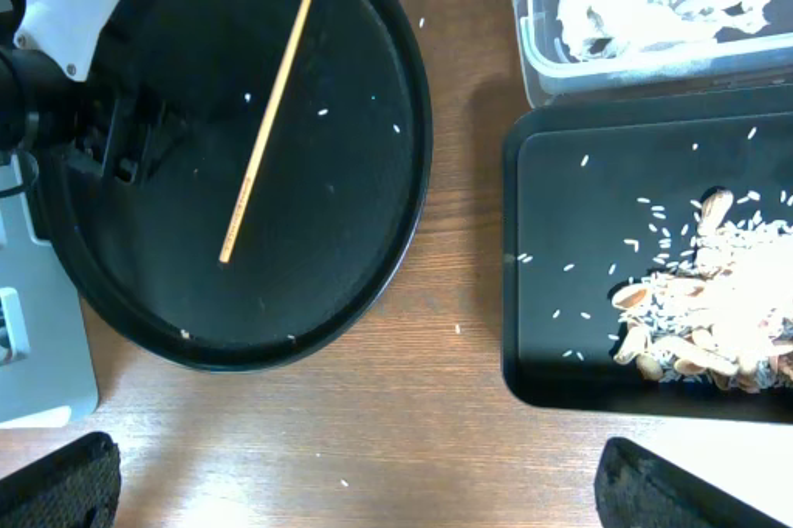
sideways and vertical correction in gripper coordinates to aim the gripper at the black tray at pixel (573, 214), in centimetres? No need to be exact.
Right: 15 cm; down: 3 cm
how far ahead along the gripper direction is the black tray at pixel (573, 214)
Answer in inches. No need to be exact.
10 in
